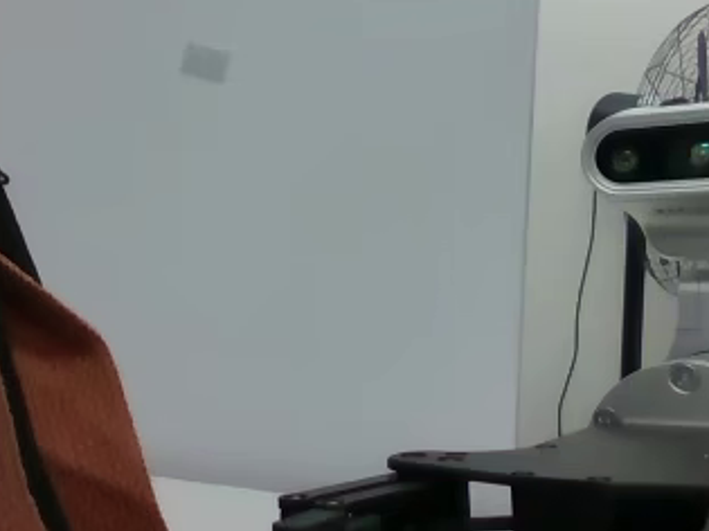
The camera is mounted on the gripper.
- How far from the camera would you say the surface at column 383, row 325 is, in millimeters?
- Approx. 830 mm.
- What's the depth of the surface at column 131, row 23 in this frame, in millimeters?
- Approx. 848 mm.
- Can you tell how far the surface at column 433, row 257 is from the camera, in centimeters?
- Approx. 82.2 cm.
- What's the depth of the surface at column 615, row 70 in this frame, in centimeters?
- Approx. 248.8 cm.
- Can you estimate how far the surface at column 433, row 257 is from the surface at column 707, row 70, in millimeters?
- Approx. 1754 mm.
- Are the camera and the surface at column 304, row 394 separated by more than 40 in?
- Nope.
